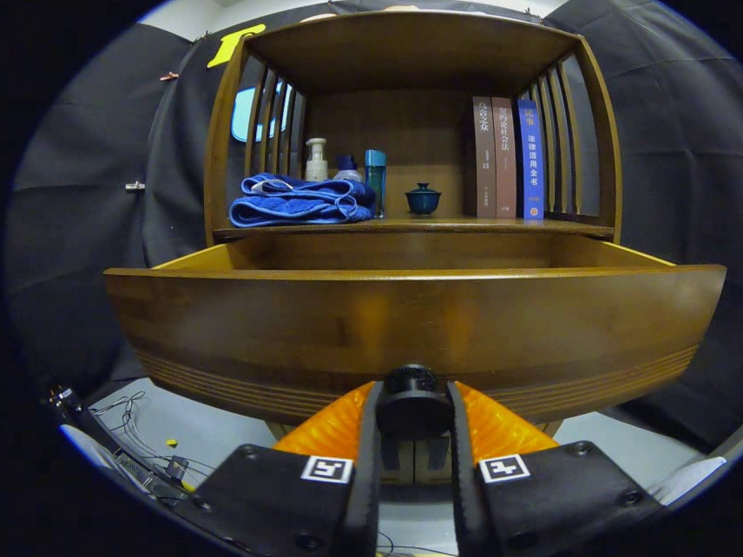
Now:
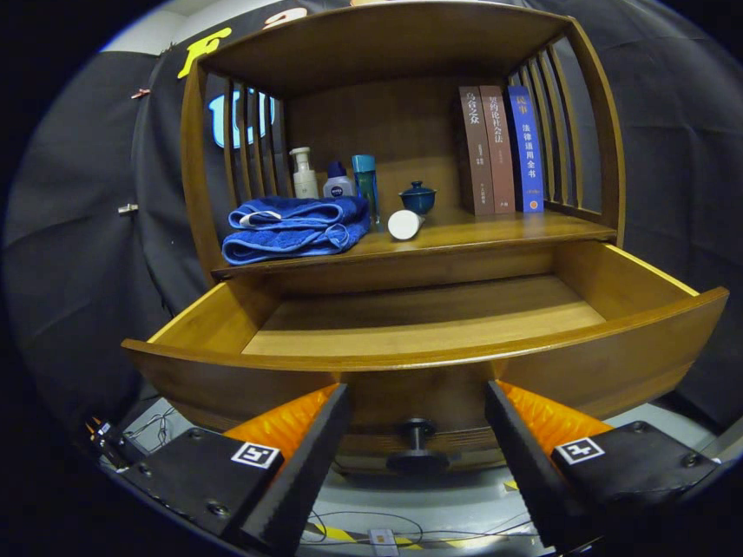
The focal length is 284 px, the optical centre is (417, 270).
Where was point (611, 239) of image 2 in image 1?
[608, 237]
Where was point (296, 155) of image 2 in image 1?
[312, 145]
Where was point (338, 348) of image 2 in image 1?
hidden
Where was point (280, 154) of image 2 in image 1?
[296, 152]
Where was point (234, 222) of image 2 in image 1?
[246, 188]
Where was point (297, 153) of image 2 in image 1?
[313, 142]
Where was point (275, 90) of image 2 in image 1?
[302, 85]
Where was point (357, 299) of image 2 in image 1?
hidden
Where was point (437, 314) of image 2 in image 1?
hidden
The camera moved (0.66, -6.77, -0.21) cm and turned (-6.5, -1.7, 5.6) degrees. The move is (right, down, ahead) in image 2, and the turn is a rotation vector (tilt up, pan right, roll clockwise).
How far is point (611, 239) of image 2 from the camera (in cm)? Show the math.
In image 1: (608, 237)
Lens distortion: too large to triangulate
Depth ≈ 30.4 cm
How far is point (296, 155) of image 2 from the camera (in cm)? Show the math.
In image 1: (312, 145)
Lens distortion: too large to triangulate
Depth ≈ 45.8 cm
